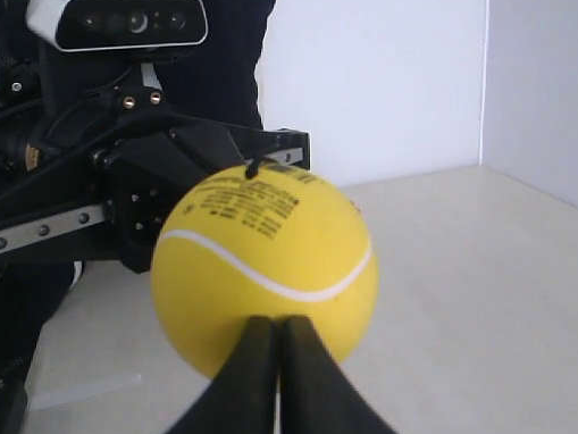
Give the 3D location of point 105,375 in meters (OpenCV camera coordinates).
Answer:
(-0.174, 0.150, 0.536)

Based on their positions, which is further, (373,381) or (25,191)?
(373,381)

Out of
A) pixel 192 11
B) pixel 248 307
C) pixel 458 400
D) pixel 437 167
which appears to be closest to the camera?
pixel 248 307

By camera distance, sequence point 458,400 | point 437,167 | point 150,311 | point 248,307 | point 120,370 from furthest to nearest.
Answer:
1. point 437,167
2. point 150,311
3. point 120,370
4. point 458,400
5. point 248,307

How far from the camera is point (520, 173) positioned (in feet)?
2.965

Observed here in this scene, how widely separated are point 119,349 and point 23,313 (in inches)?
5.24

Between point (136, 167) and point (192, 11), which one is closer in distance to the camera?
point (136, 167)

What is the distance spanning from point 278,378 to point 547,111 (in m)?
0.833

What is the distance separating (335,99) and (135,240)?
706 mm

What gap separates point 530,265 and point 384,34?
420 millimetres

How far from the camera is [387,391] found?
474 millimetres

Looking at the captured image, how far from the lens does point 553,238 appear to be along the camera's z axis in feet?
2.351

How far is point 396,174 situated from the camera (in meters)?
0.969

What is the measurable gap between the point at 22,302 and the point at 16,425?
0.190m

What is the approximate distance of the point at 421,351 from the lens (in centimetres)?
52.1

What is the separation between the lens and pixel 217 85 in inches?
27.93

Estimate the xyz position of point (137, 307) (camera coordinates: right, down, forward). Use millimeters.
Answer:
(-175, 105, 652)

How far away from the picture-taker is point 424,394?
0.467m

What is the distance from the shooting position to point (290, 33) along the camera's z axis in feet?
2.702

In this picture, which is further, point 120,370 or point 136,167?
point 120,370

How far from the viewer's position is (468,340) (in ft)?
1.743

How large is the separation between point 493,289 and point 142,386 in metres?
0.375

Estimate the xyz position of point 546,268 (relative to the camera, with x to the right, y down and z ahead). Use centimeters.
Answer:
(29.3, 5.9, 64.4)
